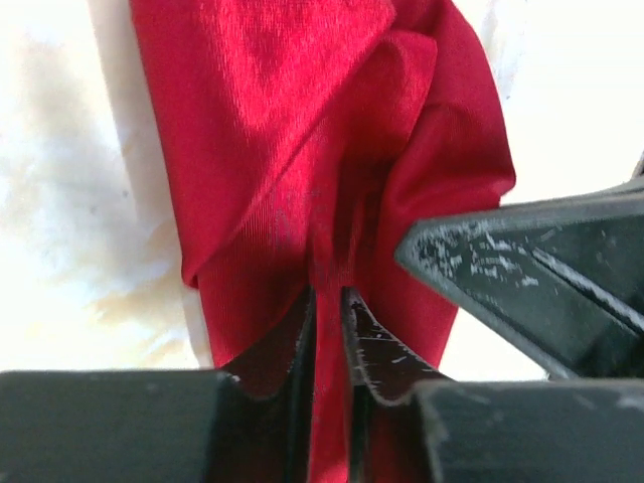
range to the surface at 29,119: 9.0 cm.
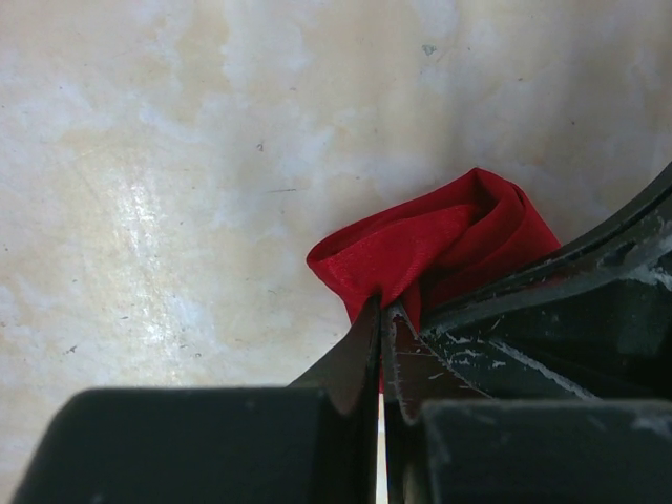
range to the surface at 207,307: 17.0 cm.
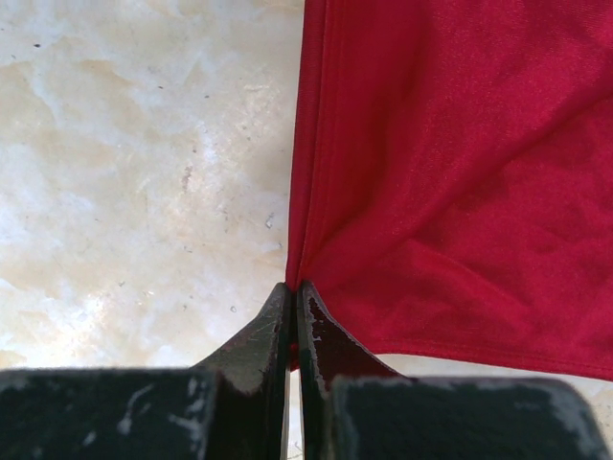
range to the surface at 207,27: 15.5 cm.
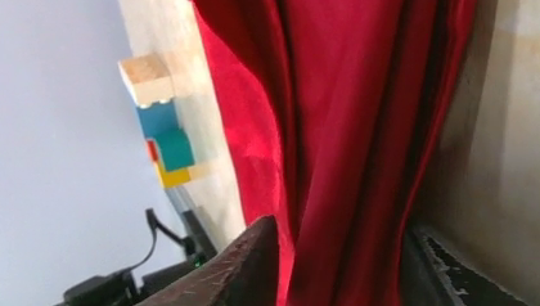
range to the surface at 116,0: 71.5 cm.
